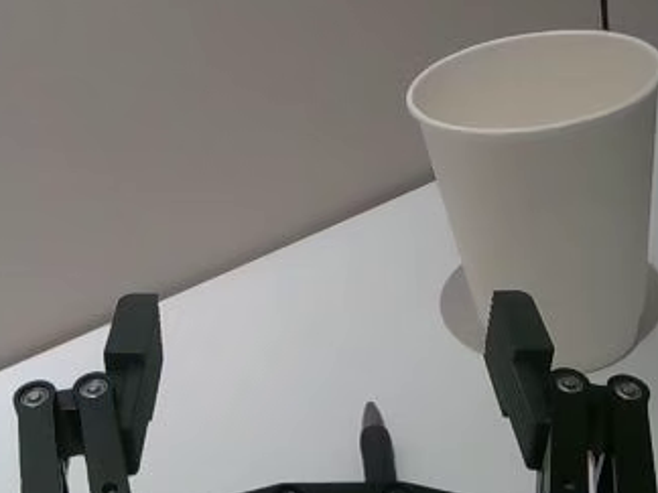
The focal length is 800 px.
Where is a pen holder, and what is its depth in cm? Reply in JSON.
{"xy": [547, 181], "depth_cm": 26.1}
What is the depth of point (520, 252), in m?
0.28
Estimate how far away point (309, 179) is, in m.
0.44
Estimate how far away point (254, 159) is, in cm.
42.6
